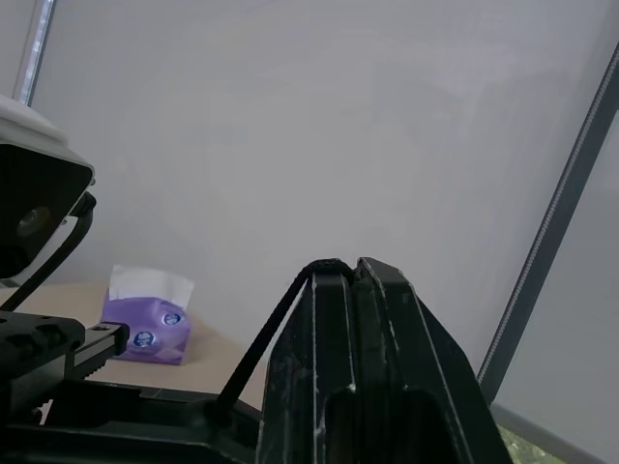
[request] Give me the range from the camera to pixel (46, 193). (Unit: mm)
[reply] I'd estimate 111 millimetres.
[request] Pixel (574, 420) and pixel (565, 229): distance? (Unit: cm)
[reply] Estimated: 27.7 centimetres.
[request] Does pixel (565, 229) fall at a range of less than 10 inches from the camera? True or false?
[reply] False
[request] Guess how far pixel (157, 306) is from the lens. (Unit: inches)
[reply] It's 20.3 inches away.
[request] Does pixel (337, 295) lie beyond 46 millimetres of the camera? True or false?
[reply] True
